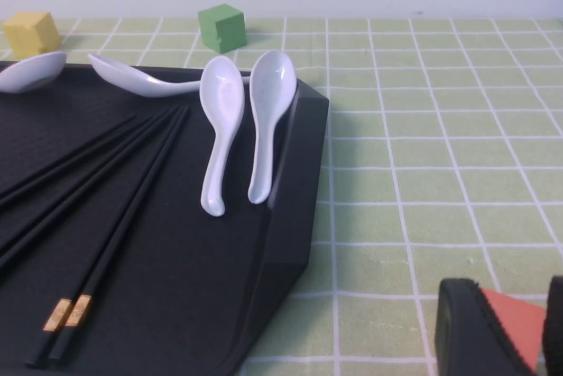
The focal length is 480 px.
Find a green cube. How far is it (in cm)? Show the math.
Pixel: (223, 27)
Endpoints: (200, 33), (245, 25)
Size in the image = sqrt((245 - 200)^2 + (33 - 25)^2) = 46 px
Actual size ≈ 5.0 cm
Distance = focal length * actual size / size in the image = 480 * 5.0 / 46 = 52.2 cm
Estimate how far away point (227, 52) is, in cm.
52.9
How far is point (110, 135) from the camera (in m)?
0.411
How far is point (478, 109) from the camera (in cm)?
43.4
